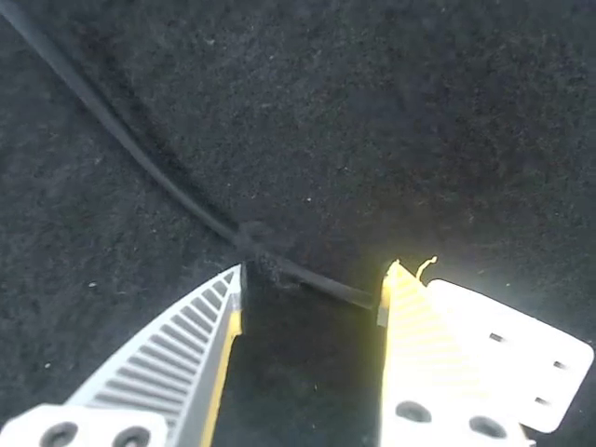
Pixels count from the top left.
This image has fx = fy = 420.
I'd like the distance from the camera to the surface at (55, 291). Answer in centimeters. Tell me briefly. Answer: The range from the camera to the surface at (55, 291) is 12.2cm.
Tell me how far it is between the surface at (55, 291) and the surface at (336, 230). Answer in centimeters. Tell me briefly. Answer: A string stretched from the surface at (55, 291) to the surface at (336, 230) would measure 8.4cm.
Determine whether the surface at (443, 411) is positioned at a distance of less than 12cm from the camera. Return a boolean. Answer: True
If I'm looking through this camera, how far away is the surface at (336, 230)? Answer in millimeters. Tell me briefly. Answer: Along the camera's viewing axis, the surface at (336, 230) is 131mm out.
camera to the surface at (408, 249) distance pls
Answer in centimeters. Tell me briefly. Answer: The z-distance from the camera to the surface at (408, 249) is 13.6cm.
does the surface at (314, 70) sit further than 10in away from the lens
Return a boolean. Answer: False
